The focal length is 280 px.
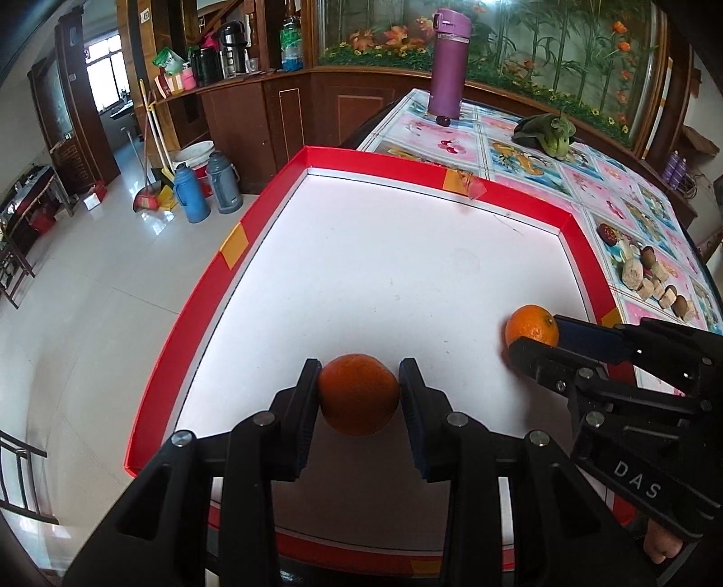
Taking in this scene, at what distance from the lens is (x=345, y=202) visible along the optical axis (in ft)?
0.689

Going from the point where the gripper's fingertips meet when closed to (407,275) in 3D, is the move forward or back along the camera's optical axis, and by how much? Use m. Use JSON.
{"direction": "forward", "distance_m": 0.038}

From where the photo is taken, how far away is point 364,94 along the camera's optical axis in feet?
3.428

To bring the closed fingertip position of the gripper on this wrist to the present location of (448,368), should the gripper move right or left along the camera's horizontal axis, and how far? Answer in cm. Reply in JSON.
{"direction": "right", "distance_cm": 4.6}

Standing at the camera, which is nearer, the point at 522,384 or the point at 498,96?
the point at 522,384

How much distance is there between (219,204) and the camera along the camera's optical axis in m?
1.362

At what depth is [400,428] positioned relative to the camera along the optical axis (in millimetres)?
116

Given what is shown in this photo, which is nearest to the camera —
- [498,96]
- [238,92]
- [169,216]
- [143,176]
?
[498,96]

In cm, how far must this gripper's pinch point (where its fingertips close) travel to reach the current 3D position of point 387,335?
2.5

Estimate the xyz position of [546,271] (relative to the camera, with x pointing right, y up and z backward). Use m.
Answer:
(0.150, 0.021, -0.184)

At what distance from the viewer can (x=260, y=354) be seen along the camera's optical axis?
0.133 meters

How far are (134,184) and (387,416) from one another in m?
2.929

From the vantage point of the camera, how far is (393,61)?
0.919 metres

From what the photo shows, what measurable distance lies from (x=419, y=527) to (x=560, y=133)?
53.1cm

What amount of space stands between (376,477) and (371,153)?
0.226m

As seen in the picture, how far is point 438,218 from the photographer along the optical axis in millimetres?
207

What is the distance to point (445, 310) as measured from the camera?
15.5 cm

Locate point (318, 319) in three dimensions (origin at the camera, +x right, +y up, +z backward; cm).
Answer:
(-2.1, -1.1, -14.7)

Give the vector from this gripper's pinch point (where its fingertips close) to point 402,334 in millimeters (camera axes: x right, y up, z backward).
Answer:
(23, 15, -14)

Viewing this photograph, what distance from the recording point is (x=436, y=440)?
2.78 inches

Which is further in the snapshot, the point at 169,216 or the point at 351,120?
the point at 169,216

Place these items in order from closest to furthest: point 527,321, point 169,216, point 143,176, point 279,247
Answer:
point 527,321 → point 279,247 → point 169,216 → point 143,176

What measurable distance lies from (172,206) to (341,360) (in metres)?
1.960

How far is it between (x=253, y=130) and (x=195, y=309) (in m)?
1.434

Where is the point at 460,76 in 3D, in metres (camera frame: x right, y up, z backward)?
(0.180, 0.389, -0.350)

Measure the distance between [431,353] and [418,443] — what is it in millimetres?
68

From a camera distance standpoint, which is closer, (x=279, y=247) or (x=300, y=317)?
(x=300, y=317)
